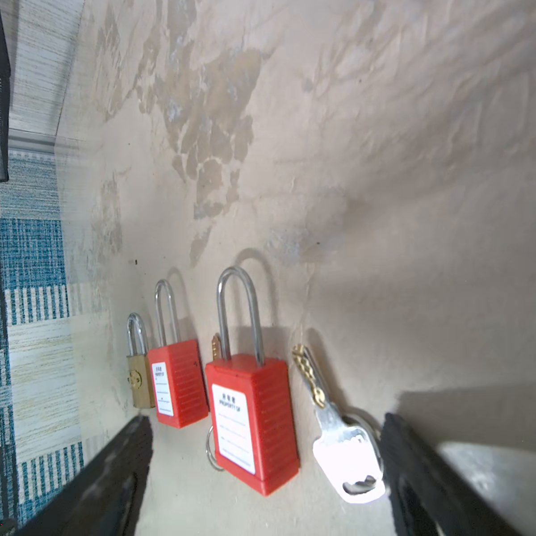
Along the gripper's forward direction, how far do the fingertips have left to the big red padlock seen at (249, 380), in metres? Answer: 0.028
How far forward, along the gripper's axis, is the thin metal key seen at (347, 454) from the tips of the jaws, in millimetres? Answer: 8
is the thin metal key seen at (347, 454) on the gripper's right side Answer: yes
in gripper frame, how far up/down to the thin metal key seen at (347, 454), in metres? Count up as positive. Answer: -0.022
